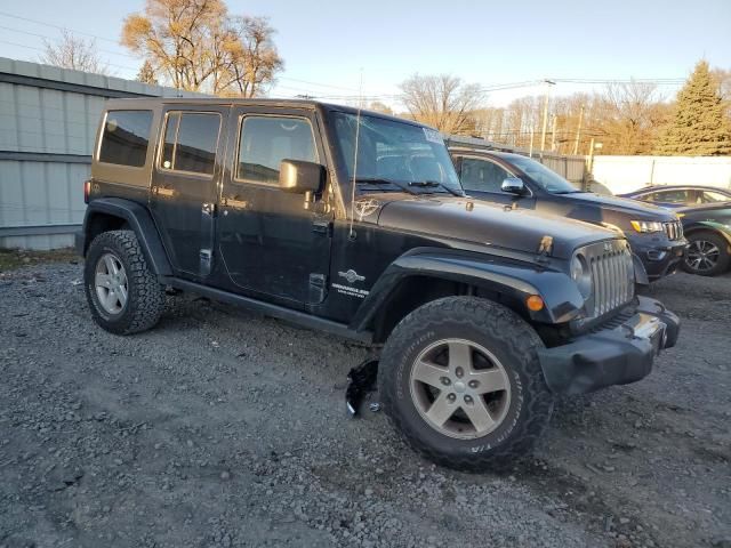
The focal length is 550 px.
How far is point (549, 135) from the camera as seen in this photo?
59188 mm

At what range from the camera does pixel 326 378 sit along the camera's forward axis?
4.18 meters

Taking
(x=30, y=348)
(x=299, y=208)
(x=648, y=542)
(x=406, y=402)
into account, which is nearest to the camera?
(x=648, y=542)

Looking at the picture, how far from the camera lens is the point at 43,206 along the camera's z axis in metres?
8.66

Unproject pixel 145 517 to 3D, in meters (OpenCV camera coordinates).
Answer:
(-0.98, 1.08, 2.46)

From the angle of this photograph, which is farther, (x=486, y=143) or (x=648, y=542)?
(x=486, y=143)

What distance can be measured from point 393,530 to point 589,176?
2881 cm

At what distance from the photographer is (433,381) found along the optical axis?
3016 millimetres

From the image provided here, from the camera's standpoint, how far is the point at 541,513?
2.62 meters

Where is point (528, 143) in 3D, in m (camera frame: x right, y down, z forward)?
(16.91, -13.59, 57.66)

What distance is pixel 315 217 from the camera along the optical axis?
3.63 metres

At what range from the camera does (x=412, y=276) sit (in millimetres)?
3258

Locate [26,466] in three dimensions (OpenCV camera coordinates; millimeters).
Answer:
(-1712, 973, 2805)

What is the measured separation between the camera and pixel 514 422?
2771 millimetres

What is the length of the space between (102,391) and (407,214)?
2.37 metres

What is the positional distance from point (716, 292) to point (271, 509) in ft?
25.1

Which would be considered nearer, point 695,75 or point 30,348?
point 30,348

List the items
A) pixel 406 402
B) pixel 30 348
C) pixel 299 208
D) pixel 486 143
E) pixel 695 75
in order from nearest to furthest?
pixel 406 402
pixel 299 208
pixel 30 348
pixel 486 143
pixel 695 75

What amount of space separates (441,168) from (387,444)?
226 cm

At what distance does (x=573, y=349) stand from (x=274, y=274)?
2.07m

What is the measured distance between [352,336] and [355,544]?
1.37m

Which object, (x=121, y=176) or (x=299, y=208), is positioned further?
(x=121, y=176)

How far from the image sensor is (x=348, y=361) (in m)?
4.53
